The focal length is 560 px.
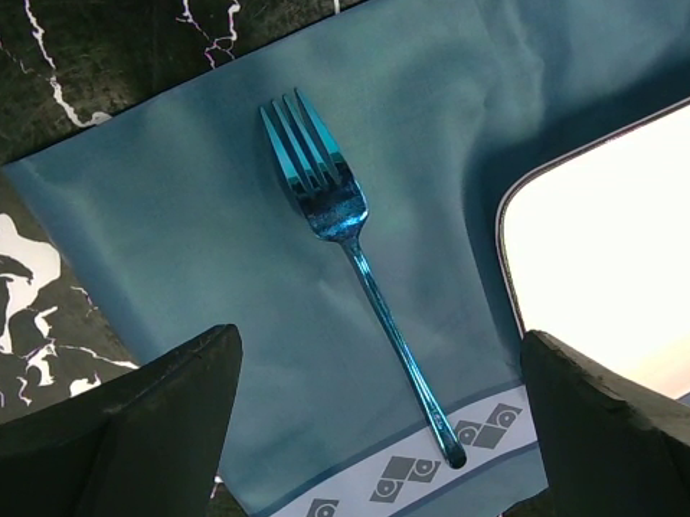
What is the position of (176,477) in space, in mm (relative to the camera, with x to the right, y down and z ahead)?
(-32, 41, 107)

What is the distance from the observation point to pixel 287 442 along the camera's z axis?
0.272 metres

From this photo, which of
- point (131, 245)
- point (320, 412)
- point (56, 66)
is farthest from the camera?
point (320, 412)

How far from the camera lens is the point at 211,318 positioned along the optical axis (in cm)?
24.1

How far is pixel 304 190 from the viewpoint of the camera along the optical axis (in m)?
0.218

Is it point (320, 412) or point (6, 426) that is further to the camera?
point (320, 412)

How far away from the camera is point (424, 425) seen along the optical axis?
0.942ft

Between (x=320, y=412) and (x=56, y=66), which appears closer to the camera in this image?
(x=56, y=66)

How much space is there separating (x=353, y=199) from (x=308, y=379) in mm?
92

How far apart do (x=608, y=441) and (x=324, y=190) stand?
0.491 ft

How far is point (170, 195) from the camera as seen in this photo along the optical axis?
220mm

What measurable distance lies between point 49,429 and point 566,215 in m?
0.203

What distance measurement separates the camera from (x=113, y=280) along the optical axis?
22.7cm

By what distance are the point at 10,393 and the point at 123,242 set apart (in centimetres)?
8.0

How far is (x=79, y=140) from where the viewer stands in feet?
0.676

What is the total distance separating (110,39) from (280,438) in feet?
0.601

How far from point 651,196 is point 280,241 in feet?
0.528

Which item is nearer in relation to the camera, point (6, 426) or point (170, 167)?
point (6, 426)

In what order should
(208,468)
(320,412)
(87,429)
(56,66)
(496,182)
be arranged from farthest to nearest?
(320,412)
(496,182)
(56,66)
(208,468)
(87,429)

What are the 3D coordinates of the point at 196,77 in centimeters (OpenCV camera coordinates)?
(-5.3, -6.5, 20.8)

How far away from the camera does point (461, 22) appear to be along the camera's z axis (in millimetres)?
218

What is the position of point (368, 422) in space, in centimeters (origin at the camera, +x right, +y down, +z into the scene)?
(1.2, 8.2, 27.9)

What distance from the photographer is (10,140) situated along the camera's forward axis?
0.665 feet
